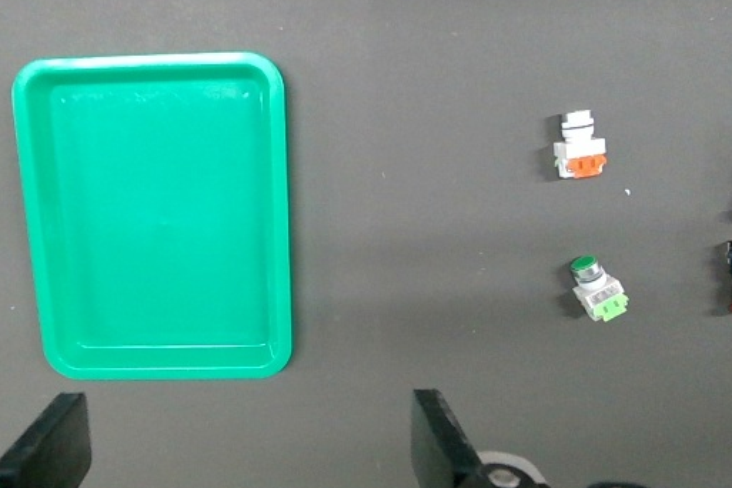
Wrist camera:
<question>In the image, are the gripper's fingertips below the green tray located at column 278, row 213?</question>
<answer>yes</answer>
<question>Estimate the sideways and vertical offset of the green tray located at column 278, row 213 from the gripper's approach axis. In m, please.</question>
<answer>right 0.002 m; up 0.034 m</answer>
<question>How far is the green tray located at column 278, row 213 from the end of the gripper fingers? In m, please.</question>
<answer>0.384 m</answer>
